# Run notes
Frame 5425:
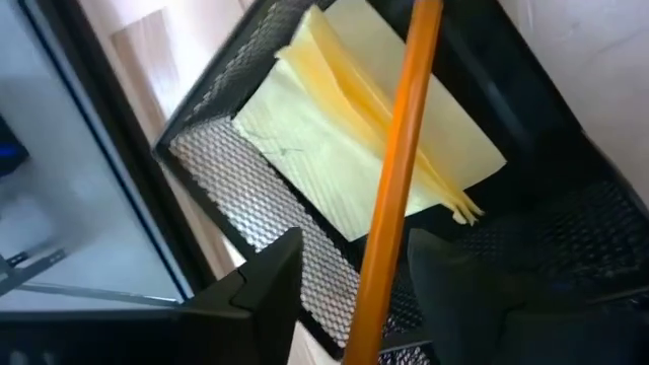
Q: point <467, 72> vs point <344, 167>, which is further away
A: Point <344, 167>
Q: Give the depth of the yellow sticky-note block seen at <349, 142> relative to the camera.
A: 4.7 inches
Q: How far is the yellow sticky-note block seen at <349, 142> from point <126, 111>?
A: 5.1 inches
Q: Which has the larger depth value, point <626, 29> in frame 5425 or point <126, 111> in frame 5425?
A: Point <126, 111> in frame 5425
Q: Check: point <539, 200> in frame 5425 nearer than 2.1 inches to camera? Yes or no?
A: No
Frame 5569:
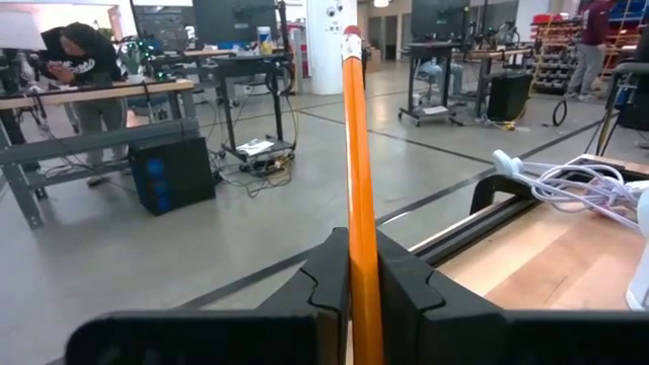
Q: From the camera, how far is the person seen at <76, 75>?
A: 78.0 inches
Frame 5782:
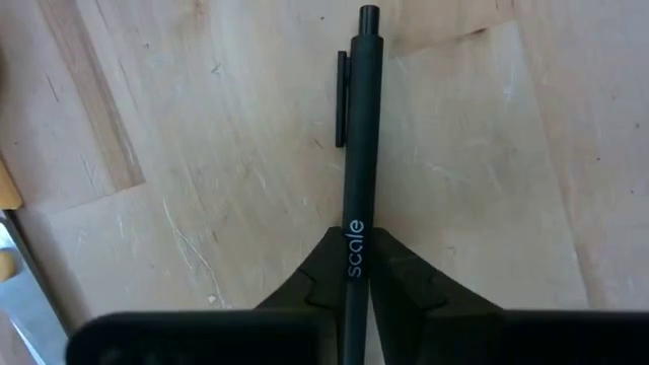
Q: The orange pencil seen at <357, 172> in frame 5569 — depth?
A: 4.0 inches
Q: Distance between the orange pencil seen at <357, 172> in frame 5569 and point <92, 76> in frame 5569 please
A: 99.2 inches
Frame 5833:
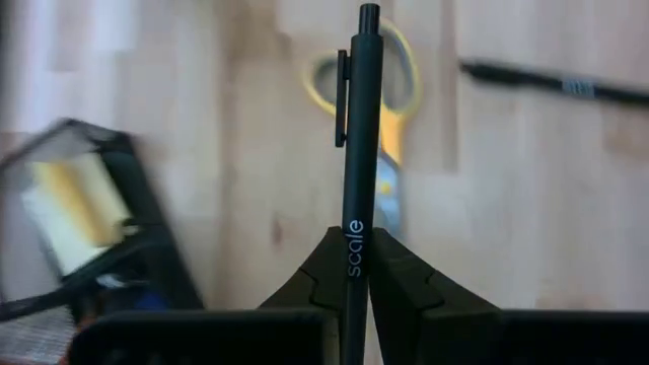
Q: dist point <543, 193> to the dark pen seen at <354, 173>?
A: 6.9 inches
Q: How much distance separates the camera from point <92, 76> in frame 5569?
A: 79.9 inches
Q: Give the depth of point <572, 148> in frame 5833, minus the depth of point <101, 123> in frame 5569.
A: -78.1 inches
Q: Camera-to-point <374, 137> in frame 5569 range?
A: 124.6 inches
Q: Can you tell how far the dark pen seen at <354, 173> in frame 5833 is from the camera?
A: 3.7 inches
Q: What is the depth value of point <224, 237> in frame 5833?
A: 9.7 inches
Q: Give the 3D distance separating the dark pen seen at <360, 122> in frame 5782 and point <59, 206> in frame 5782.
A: 3.5 inches
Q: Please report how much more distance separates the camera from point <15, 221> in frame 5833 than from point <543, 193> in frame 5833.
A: 2.3 inches
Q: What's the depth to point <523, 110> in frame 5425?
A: 4.2 inches
